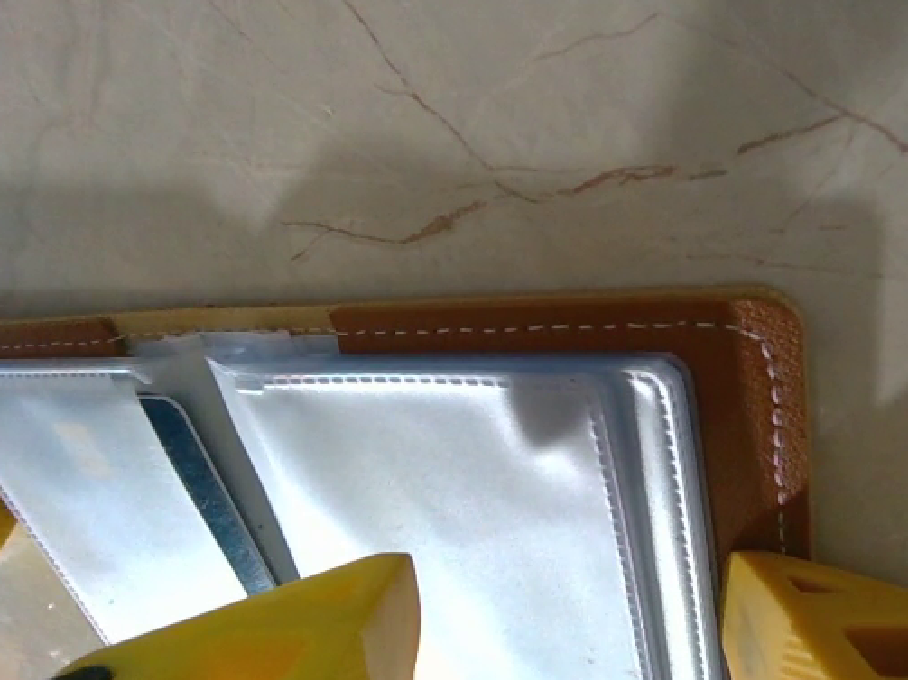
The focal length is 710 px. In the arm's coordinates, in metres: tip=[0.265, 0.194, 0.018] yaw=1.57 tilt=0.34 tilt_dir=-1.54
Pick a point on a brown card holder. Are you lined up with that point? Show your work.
Brown card holder: pixel (739, 340)
Where the gripper would land: (574, 585)
Error right in the image ≈ 0.017 m
Error up in the image ≈ 0.037 m
Image right, in the arm's axes = (cos(yaw), sin(yaw)) = (cos(1.57), sin(1.57)) = (0.001, 1.000)
Image up, in the arm's axes = (-sin(yaw), cos(yaw)) = (-1.000, 0.001)
Move = error right * image right + error up * image up = 0.017 * (0.001, 1.000) + 0.037 * (-1.000, 0.001) = (-0.037, 0.017) m
Goal = tip + move = (0.265, 0.194) + (-0.037, 0.017) = (0.228, 0.211) m
Distance to move = sqrt((-0.037)^2 + 0.017^2) = 0.041 m
Lined up (within 0.02 m)? 0.041 >= 0.02, so no
